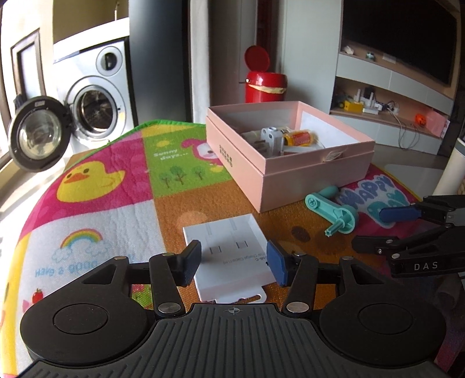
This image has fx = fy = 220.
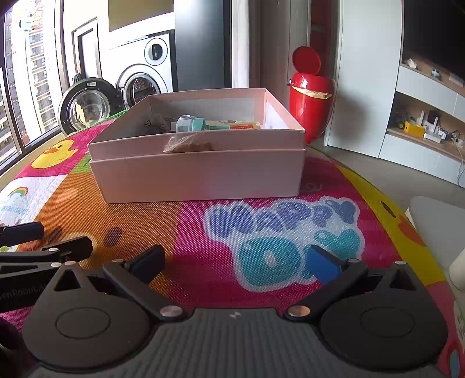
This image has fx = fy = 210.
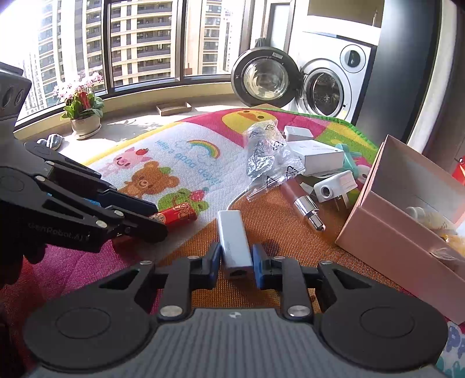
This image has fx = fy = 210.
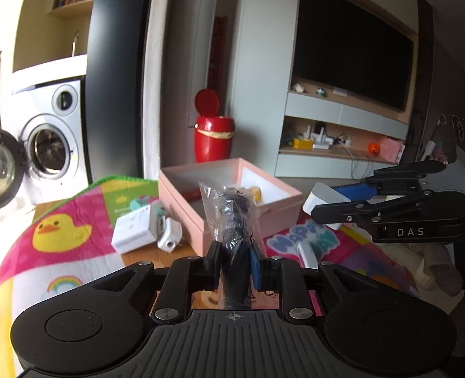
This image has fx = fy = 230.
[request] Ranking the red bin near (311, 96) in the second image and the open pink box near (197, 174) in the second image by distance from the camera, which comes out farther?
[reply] red bin
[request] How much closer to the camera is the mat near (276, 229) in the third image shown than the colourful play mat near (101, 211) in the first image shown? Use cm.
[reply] 3.6
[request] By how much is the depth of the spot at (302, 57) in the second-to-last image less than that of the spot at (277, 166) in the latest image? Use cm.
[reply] 67.6
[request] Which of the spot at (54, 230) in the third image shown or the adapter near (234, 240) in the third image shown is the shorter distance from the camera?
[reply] spot at (54, 230) in the third image shown
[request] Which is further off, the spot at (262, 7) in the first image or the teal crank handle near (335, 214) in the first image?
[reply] spot at (262, 7) in the first image
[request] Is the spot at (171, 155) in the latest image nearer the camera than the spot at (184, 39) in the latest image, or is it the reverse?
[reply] spot at (184, 39) in the latest image
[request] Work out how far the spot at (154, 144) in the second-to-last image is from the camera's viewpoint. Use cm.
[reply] 29.3
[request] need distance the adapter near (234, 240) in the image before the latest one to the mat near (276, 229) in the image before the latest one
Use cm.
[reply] 6.9
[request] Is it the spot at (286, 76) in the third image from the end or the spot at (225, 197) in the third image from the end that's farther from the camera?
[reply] spot at (286, 76) in the third image from the end
